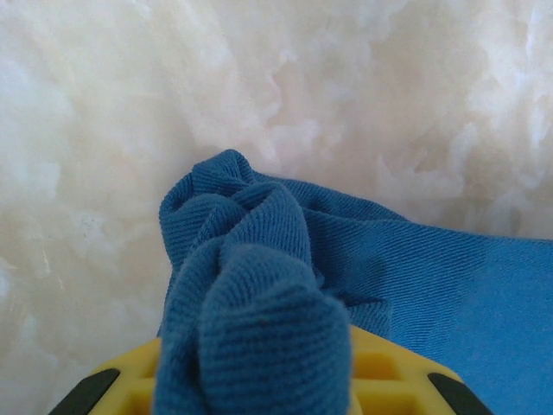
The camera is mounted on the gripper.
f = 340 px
### Okay, point (54, 31) versus point (365, 178): which one's closer to the camera?
Point (54, 31)

### Please report the distance between the lens and point (431, 199).
16.4 cm

### Distance from point (54, 31) to point (25, 92)?
1.9 cm

### please estimate depth for point (25, 92)
9.5 cm

### In this photo, does point (236, 369) lie less than 2 cm from the point the shot was taken from?
No

